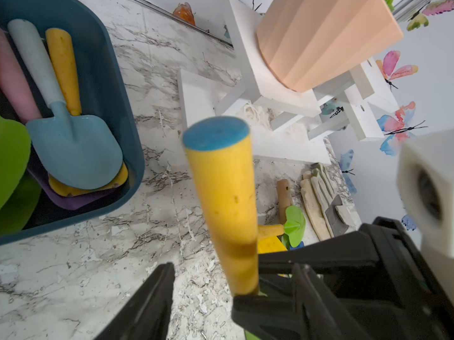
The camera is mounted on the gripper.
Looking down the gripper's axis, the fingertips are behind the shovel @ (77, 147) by 14 cm.
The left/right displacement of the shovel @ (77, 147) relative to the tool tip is 16 cm left.
